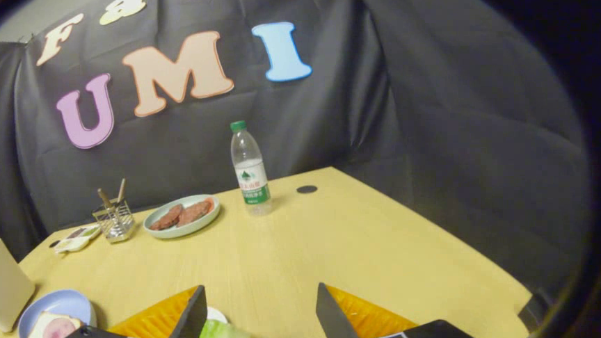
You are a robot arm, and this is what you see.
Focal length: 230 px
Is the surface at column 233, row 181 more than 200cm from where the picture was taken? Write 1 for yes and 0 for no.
0

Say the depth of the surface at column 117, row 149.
69.0cm

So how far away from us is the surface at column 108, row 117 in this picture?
65.1cm

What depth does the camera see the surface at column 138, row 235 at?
46.5cm

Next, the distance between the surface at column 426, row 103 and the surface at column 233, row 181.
84.0cm

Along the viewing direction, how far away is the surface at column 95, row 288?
24.5cm

